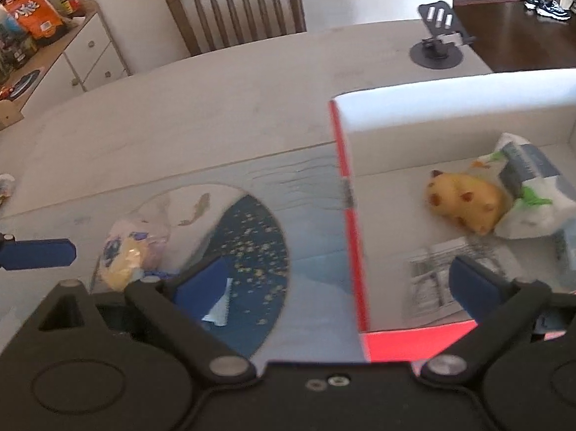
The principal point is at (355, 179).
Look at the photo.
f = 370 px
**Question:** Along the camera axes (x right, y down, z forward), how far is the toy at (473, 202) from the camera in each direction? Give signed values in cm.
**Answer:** (11.6, 2.5, 30.9)

